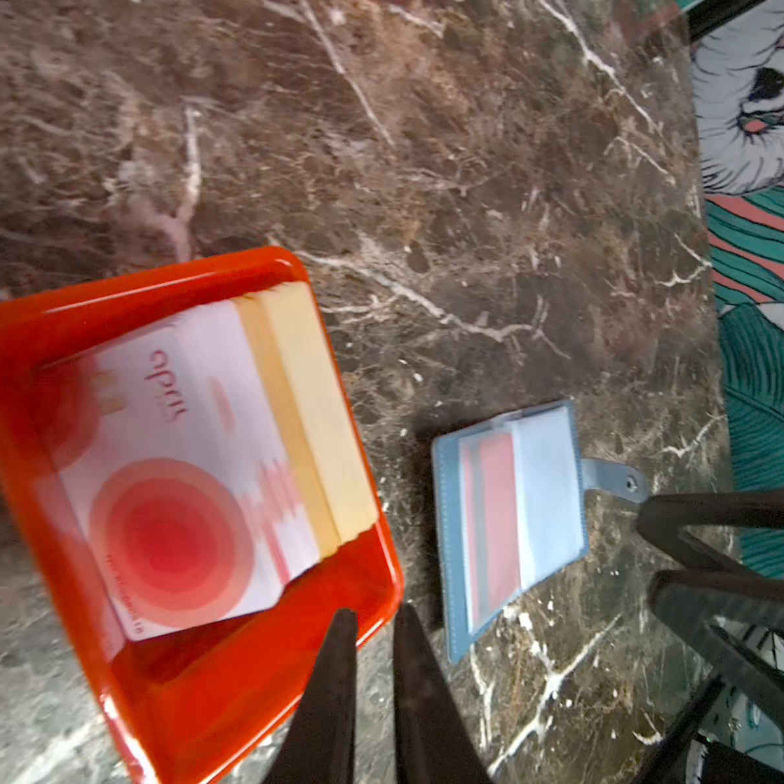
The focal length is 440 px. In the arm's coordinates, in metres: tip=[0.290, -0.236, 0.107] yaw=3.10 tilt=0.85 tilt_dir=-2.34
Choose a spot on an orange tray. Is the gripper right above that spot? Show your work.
Orange tray: at (195, 692)
Spot straight below the gripper: (261, 573)
Error right in the image: about -0.010 m
Error up in the image: about -0.040 m
Image right, in the arm's axes = (cos(yaw), sin(yaw)) = (cos(3.10), sin(3.10)) = (-0.999, 0.042)
Image up, in the arm's axes = (-sin(yaw), cos(yaw)) = (-0.042, -0.999)
Move = error right * image right + error up * image up = -0.010 * (-0.999, 0.042) + (-0.040) * (-0.042, -0.999) = (0.012, 0.040) m
Goal = tip + move = (0.290, -0.236) + (0.012, 0.040) = (0.302, -0.196) m
Length of the move = sqrt(0.012^2 + 0.040^2) = 0.042 m
Lined up (within 0.02 m)? 0.042 >= 0.02, so no
